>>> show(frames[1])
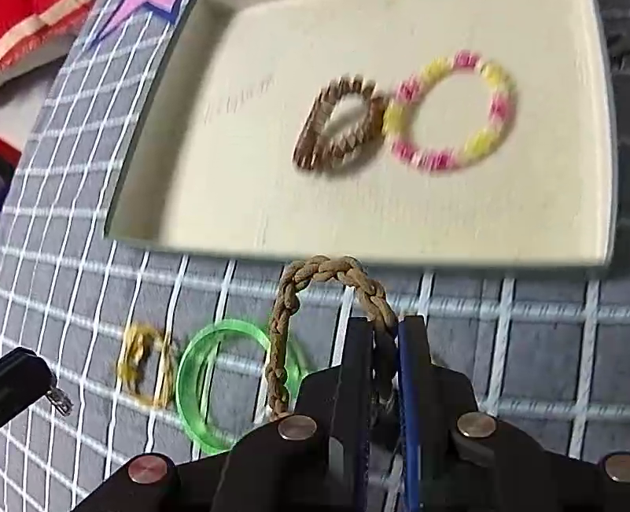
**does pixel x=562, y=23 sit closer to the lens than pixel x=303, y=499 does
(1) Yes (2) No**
2

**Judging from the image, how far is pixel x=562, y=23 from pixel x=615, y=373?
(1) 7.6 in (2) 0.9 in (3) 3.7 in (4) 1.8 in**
1

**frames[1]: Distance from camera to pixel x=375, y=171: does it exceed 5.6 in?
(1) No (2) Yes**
2

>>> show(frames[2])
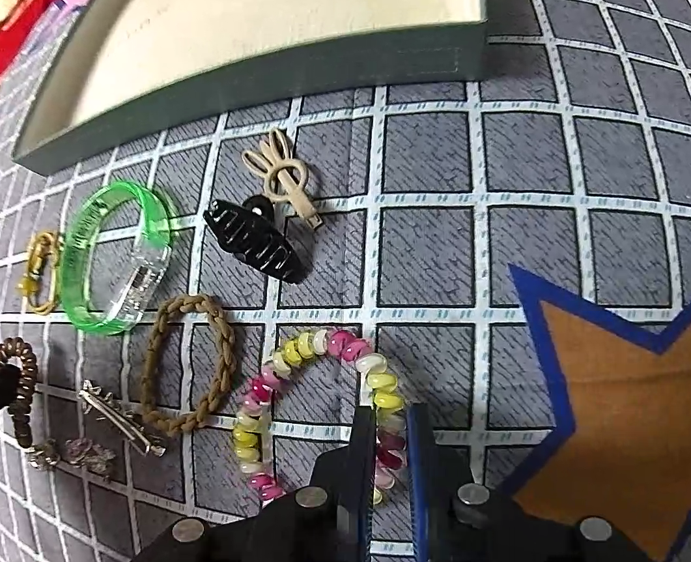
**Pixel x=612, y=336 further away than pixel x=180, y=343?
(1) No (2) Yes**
1

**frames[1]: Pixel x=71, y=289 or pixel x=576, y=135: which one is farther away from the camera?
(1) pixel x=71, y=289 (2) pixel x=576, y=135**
1

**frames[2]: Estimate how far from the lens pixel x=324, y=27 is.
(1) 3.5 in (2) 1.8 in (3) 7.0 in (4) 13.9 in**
3

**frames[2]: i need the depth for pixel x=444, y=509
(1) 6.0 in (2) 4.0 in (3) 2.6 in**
3

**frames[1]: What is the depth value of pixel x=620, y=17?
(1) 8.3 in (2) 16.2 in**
1

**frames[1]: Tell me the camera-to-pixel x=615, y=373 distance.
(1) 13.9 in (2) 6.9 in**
2

